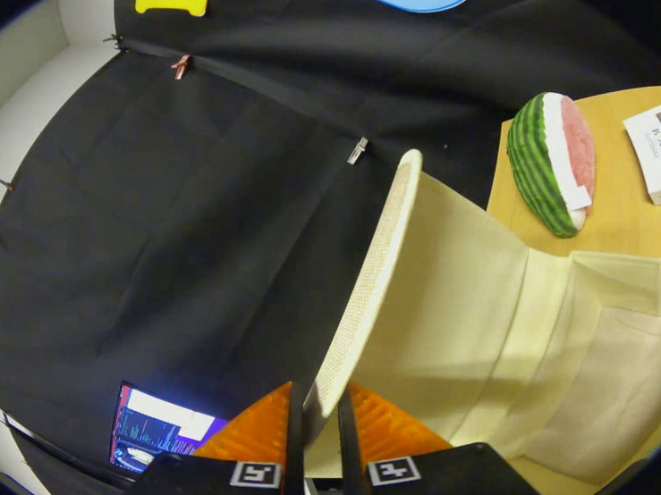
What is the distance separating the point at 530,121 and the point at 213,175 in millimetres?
870

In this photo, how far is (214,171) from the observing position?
86.8 cm

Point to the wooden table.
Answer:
(632,218)

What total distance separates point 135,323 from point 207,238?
1.315 feet

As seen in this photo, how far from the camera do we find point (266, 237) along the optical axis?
34.87 inches

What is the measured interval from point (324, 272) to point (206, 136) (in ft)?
2.186

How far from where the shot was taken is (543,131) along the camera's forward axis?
0.330 metres

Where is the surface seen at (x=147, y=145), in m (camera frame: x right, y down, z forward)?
(-0.631, -0.424, 0.823)

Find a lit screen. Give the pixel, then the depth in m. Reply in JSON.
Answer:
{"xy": [158, 431], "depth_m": 0.480}

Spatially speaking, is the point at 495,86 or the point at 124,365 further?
the point at 124,365

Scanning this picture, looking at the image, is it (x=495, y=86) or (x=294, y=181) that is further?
(x=294, y=181)

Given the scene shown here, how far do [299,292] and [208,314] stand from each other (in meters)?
0.293

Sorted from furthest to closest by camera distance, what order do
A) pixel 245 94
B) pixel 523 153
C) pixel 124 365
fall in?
pixel 245 94, pixel 124 365, pixel 523 153

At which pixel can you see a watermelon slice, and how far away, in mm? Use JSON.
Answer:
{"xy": [552, 163], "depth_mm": 322}

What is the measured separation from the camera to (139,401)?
1.575 ft

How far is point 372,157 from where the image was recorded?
0.971 m

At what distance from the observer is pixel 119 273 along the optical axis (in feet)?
2.510

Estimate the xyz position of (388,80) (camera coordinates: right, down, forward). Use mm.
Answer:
(169, -547, 698)

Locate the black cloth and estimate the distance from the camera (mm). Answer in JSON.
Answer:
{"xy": [167, 227], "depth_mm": 812}

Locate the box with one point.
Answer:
[632,361]

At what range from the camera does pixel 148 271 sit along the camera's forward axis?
2.575 feet

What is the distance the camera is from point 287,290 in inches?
34.82
